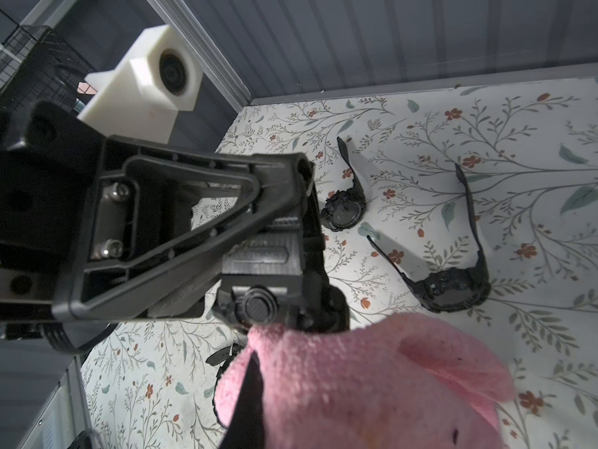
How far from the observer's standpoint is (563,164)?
0.879 feet

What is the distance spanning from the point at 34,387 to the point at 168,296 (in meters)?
0.73

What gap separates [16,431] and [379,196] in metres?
0.85

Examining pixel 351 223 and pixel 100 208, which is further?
pixel 351 223

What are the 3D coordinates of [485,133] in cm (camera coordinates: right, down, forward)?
(21.5, -9.9, 31.7)

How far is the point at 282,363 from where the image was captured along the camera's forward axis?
0.07 meters

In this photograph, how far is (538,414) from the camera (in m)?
0.20

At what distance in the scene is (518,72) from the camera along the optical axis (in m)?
0.33

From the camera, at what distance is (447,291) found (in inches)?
8.88

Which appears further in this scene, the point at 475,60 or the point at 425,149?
the point at 475,60

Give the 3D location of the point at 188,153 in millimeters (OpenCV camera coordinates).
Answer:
(-43, -26, 94)

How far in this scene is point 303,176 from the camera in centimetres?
9.5

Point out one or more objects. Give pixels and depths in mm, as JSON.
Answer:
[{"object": "black watch", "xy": [345, 210], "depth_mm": 327}]

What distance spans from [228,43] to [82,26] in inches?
11.28

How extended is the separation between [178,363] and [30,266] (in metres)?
0.38

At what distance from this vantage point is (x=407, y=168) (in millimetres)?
346

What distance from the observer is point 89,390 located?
46.0 centimetres

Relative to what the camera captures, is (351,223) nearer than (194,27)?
Yes
